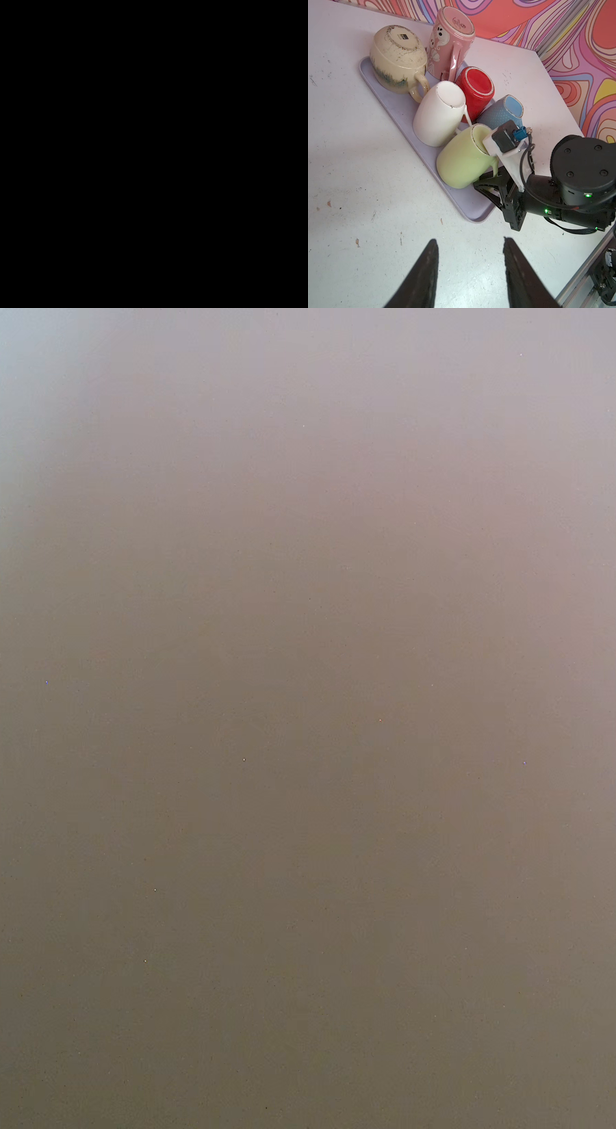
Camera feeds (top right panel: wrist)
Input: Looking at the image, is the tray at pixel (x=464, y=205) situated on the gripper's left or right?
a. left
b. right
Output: a
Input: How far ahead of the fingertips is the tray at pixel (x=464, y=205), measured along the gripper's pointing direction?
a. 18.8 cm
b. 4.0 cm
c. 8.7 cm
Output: a
